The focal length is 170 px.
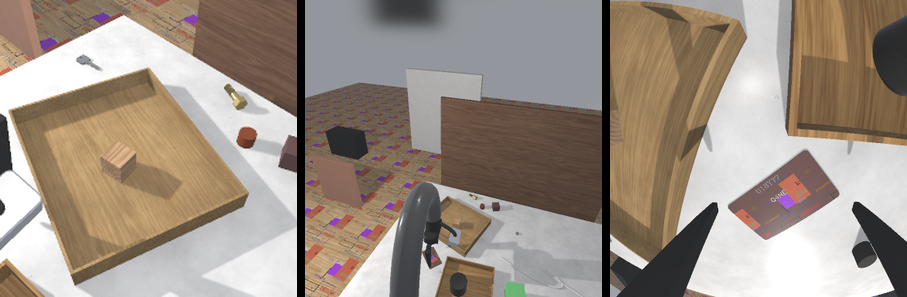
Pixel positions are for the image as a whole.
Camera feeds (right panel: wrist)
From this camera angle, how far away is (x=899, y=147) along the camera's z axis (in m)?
0.115

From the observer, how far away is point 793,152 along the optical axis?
0.126 m

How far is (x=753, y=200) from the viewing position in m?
0.141

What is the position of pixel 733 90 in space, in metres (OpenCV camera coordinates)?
(-0.018, -0.042, 0.117)

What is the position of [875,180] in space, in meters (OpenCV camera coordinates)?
(0.104, 0.029, 0.126)

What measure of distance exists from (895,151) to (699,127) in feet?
0.532

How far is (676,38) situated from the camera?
10.5cm

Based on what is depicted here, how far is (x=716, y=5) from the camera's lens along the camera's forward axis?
0.321 feet

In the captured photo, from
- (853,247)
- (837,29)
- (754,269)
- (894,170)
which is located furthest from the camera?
(754,269)

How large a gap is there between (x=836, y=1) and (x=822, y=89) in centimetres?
7.5

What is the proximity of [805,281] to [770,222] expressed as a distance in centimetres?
13.0

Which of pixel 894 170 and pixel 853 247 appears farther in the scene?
pixel 853 247

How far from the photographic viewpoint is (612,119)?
0.396 feet

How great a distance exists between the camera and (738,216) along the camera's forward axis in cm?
14.8

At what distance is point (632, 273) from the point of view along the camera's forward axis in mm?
1134

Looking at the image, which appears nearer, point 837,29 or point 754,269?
point 837,29

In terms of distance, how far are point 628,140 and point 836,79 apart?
0.189m
